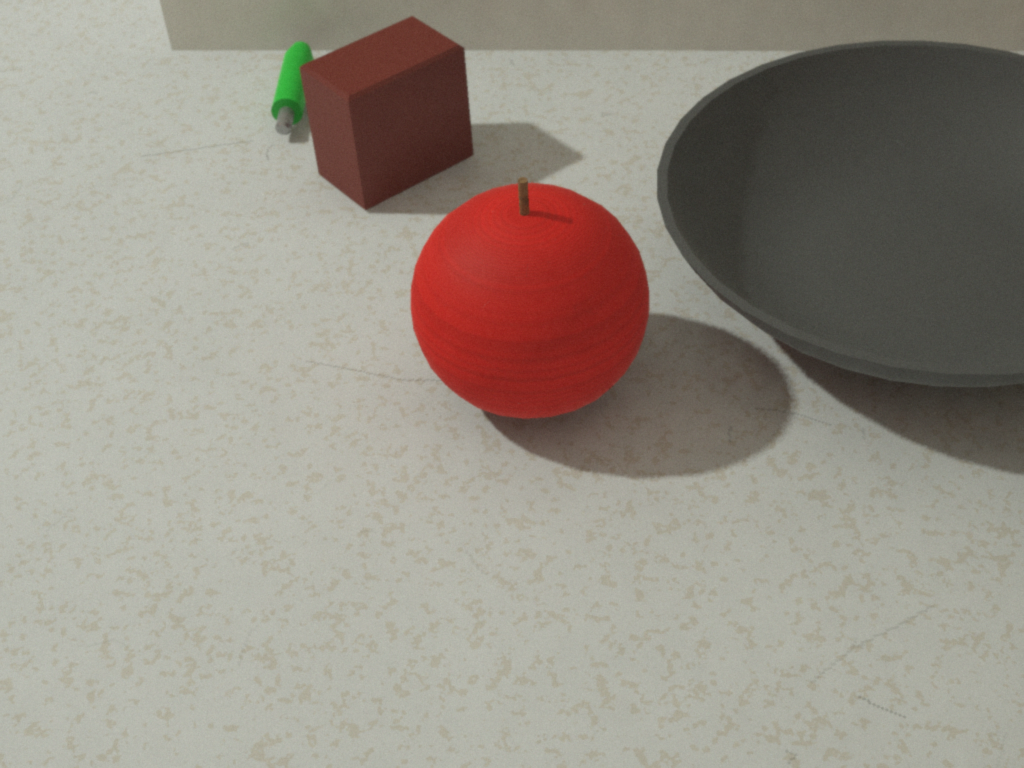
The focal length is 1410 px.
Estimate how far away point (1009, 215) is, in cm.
43.3
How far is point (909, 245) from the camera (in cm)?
42.5
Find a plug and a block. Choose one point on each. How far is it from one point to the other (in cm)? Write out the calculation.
Plug: at (290, 88), depth ≈ 49.4 cm
Block: at (388, 111), depth ≈ 44.1 cm
Difference across the image ≈ 4.3 cm
Depth difference = 49.4 − 44.1 = 5.3 cm
Distance = √(difference across the image² + depth difference²) = √(4.3² + 5.3²) = 6.8 cm
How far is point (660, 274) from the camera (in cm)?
42.8
